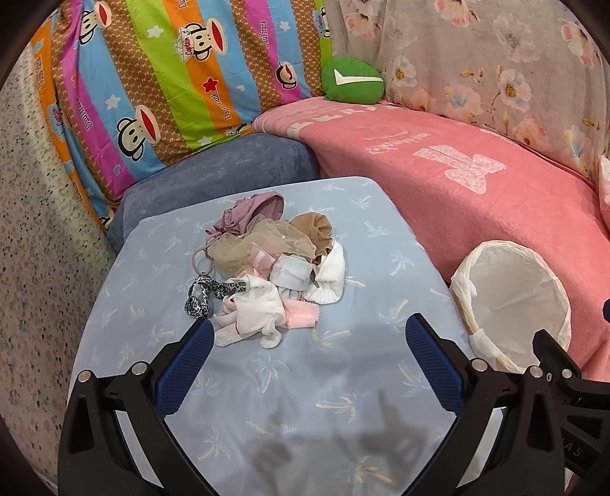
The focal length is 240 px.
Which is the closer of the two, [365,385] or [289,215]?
[365,385]

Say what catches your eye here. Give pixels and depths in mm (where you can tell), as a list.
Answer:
- mauve cloth (248, 214): 338 mm
- leopard-print band (202, 298)
- blue palm-print bench (313, 401): 215 mm

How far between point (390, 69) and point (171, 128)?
1.09m

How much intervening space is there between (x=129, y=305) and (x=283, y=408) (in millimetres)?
337

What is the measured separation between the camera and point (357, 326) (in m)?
0.28

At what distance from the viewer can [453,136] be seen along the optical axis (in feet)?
2.09

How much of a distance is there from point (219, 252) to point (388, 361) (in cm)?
26.8

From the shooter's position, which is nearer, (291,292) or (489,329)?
(291,292)

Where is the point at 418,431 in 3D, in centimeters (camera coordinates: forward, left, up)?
(17.0, -11.3, -19.0)

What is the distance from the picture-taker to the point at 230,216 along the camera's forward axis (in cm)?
35.0

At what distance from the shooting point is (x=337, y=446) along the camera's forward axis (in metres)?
0.17

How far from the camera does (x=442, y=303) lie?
10.93 inches

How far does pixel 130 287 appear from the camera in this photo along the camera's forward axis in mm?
362

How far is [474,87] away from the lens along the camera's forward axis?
624 mm

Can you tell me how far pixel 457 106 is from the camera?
0.76 m

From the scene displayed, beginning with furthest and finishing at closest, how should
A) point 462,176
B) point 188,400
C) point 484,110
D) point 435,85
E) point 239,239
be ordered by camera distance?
point 435,85, point 484,110, point 462,176, point 239,239, point 188,400

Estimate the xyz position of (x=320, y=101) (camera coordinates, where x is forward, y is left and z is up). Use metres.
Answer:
(1.060, -0.052, 0.780)

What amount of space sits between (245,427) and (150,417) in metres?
0.21
